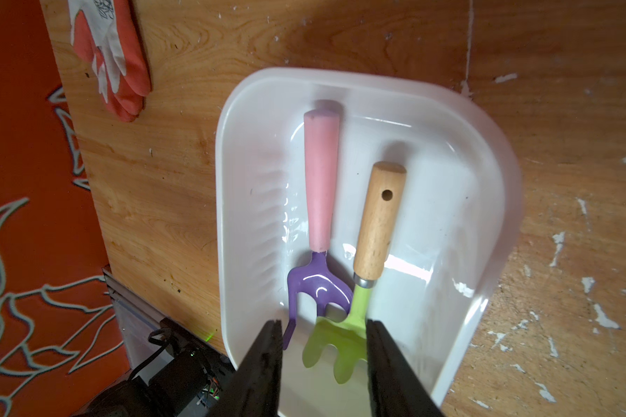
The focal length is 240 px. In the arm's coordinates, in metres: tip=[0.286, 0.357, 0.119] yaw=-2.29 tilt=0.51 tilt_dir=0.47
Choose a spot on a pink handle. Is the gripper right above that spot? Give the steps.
Pink handle: at (321, 186)
Going straight down, the gripper lands at: (387, 247)
Offset right in the image: about -0.051 m
Offset up in the image: about 0.038 m
Image right, in the arm's axes = (cos(yaw), sin(yaw)) = (cos(-2.29), sin(-2.29)) = (-0.659, -0.752)
Image up, in the arm's axes = (-sin(yaw), cos(yaw)) = (0.752, -0.659)
Move = offset right * image right + offset up * image up = -0.051 * (-0.659, -0.752) + 0.038 * (0.752, -0.659) = (0.062, 0.013) m
New position = tip + move = (0.286, 0.357) + (0.062, 0.013) = (0.348, 0.370) m
Distance to move = sqrt(0.062^2 + 0.013^2) = 0.063 m
Lined up (within 0.02 m)? 0.063 >= 0.02, so no
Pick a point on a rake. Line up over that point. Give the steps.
Rake: at (380, 218)
Going straight down, the gripper lands at: (387, 247)
Offset right in the image: about -0.005 m
Offset up in the image: about 0.022 m
Image right, in the arm's axes = (cos(yaw), sin(yaw)) = (cos(-2.29), sin(-2.29)) = (-0.659, -0.752)
Image up, in the arm's axes = (-sin(yaw), cos(yaw)) = (0.752, -0.659)
Move = offset right * image right + offset up * image up = -0.005 * (-0.659, -0.752) + 0.022 * (0.752, -0.659) = (0.020, -0.011) m
New position = tip + move = (0.286, 0.357) + (0.020, -0.011) = (0.306, 0.346) m
Distance to move = sqrt(0.020^2 + (-0.011)^2) = 0.023 m
Already lined up (within 0.02 m)? 0.023 >= 0.02, so no
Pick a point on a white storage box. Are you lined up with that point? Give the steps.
White storage box: at (454, 200)
Going straight down, the gripper lands at: (387, 247)
Offset right in the image: about 0.038 m
Offset up in the image: about 0.034 m
Image right, in the arm's axes = (cos(yaw), sin(yaw)) = (cos(-2.29), sin(-2.29)) = (-0.659, -0.752)
Image up, in the arm's axes = (-sin(yaw), cos(yaw)) = (0.752, -0.659)
Move = offset right * image right + offset up * image up = 0.038 * (-0.659, -0.752) + 0.034 * (0.752, -0.659) = (0.001, -0.051) m
New position = tip + move = (0.286, 0.357) + (0.001, -0.051) = (0.287, 0.306) m
Distance to move = sqrt(0.001^2 + (-0.051)^2) = 0.051 m
Lined up (within 0.02 m)? 0.051 >= 0.02, so no
